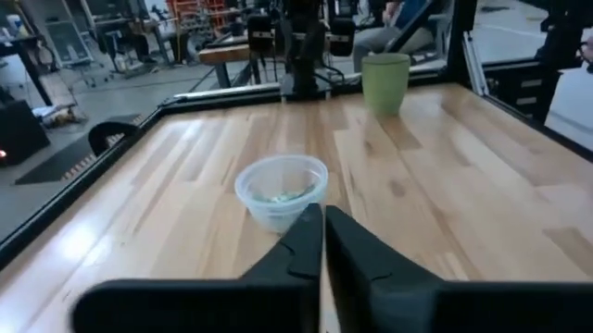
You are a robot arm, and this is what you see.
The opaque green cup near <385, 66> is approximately 8.3 centimetres in width.
